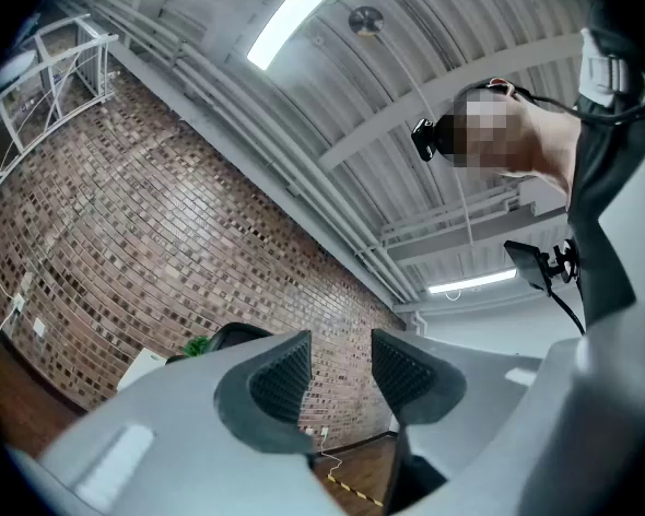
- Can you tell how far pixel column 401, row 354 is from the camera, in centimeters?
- 7.0 centimeters.
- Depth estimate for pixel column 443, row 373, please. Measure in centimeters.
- 4.9 centimeters.
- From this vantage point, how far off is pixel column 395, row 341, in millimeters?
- 78 millimeters.
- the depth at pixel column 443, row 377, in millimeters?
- 48 millimeters.
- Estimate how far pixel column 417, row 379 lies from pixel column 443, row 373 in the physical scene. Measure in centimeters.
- 1.5 centimeters.
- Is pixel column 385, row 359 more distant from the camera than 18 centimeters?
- No.
